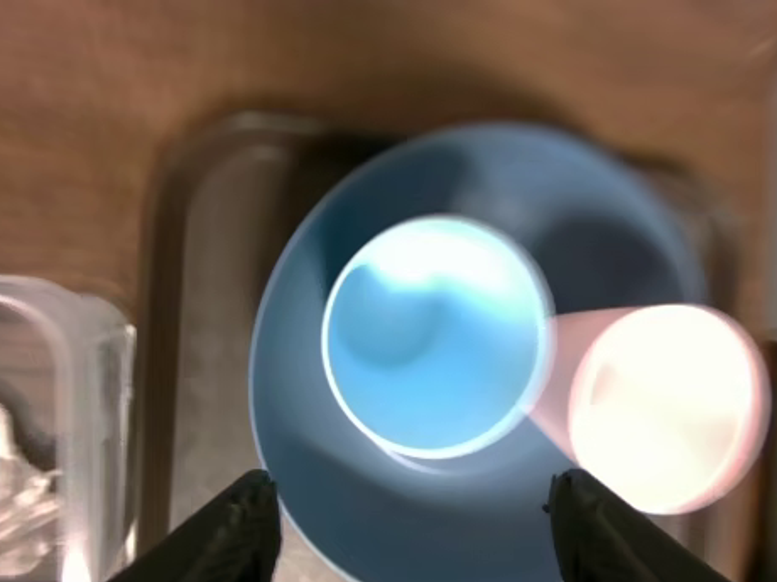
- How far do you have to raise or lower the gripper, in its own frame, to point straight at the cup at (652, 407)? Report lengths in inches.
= down by 1.8
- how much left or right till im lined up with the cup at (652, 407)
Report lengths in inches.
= right by 3.4
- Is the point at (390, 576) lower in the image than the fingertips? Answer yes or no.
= yes
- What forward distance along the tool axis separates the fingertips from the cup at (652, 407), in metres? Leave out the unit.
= 0.087
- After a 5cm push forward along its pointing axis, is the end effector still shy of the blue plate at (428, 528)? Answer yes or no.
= yes
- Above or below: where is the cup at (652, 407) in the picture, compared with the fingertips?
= above
